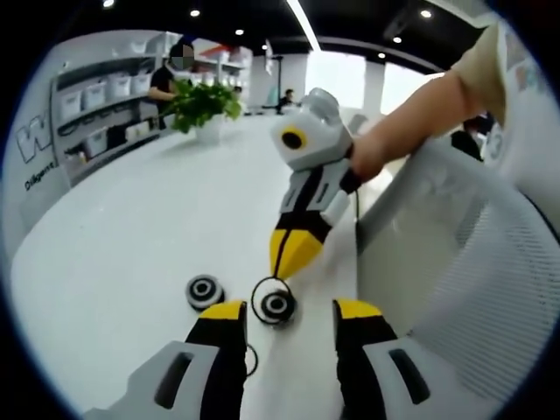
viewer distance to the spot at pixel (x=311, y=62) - 361.4 centimeters
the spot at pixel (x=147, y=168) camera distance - 51.8 centimeters
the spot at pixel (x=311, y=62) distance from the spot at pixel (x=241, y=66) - 191.9 centimeters
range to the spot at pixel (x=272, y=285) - 20.4 centimeters
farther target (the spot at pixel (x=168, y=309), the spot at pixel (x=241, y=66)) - the spot at pixel (x=241, y=66)
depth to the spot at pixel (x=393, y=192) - 25.2 centimeters
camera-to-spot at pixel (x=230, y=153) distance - 59.5 centimeters
